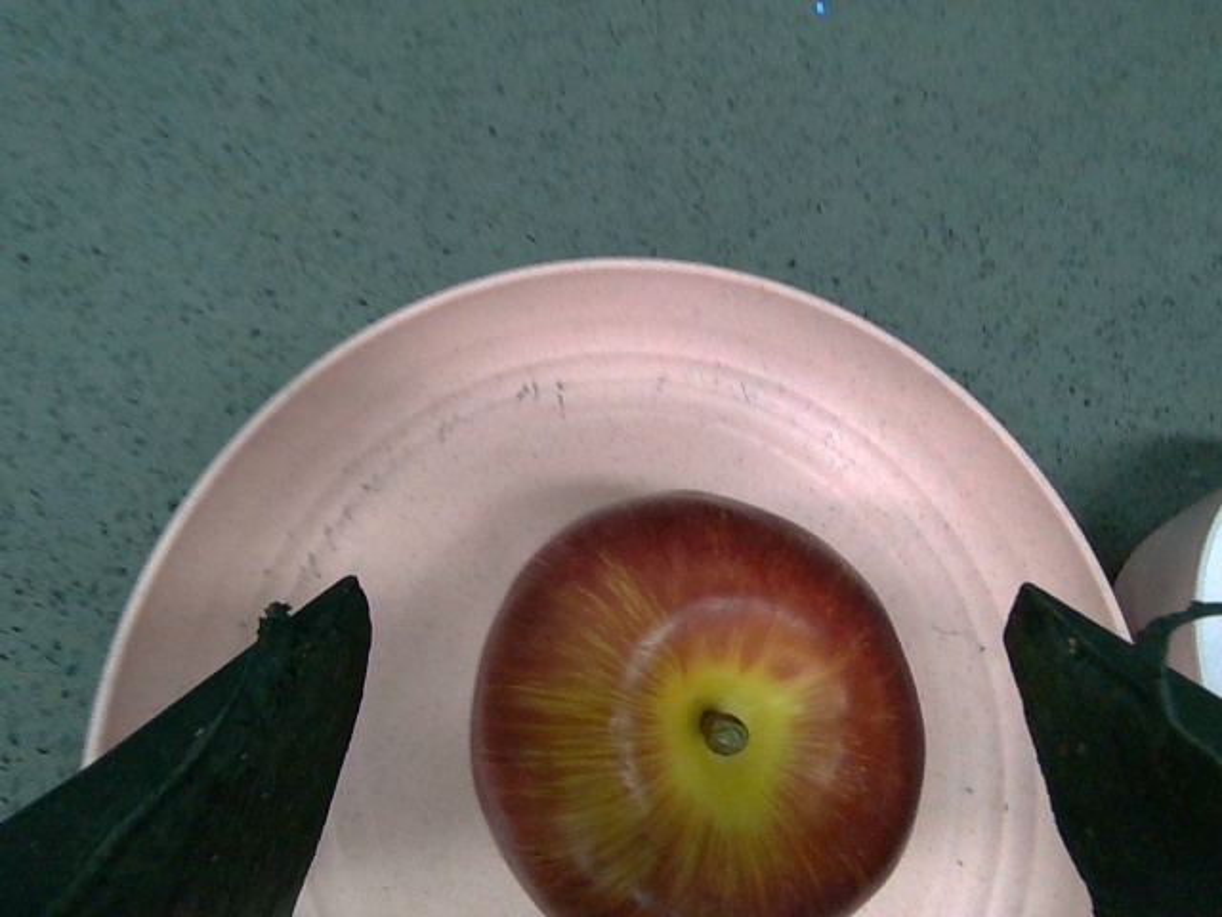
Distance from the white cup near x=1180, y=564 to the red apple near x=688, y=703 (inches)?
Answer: Approximately 5.5in.
